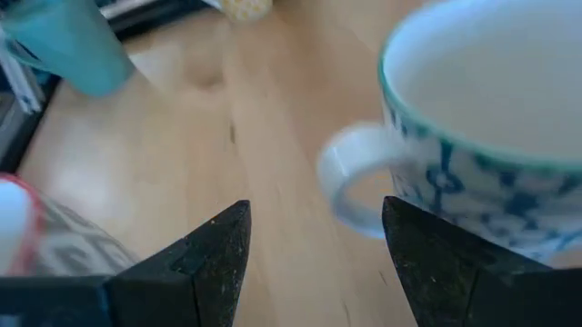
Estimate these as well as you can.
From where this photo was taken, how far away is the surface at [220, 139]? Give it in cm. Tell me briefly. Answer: The surface at [220, 139] is at a depth of 25.1 cm.
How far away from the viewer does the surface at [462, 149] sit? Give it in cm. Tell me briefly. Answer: The surface at [462, 149] lies at roughly 6.8 cm from the camera.
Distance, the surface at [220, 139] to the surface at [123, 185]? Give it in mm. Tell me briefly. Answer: The distance from the surface at [220, 139] to the surface at [123, 185] is 90 mm.
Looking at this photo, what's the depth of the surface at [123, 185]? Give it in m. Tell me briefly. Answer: The surface at [123, 185] appears at a camera distance of 0.248 m.
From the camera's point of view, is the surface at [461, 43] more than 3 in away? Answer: yes
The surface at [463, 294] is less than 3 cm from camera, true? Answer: no
